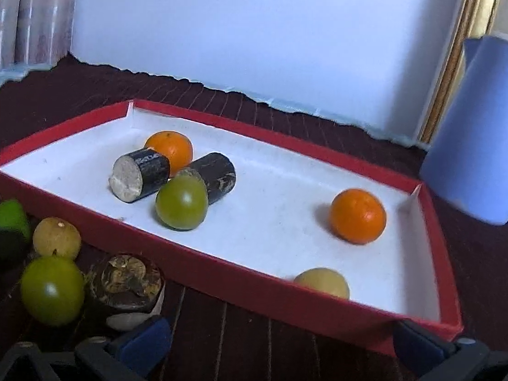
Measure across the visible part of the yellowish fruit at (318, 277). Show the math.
Actual size ~ 2.6 cm
Endpoints: (302, 272), (348, 287)
Size in the image = sqrt((348 - 302)**2 + (287 - 272)**2) = 48 px
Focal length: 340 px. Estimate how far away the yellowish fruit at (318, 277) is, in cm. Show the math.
Distance from the camera = focal length * actual size / size in the image = 340 * 2.6 / 48 = 18.4 cm
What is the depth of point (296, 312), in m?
0.167
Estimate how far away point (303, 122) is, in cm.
50.1
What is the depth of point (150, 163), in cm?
22.6
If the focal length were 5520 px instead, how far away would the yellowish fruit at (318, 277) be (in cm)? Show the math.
Distance from the camera = focal length * actual size / size in the image = 5520 * 2.6 / 48 = 299.0 cm
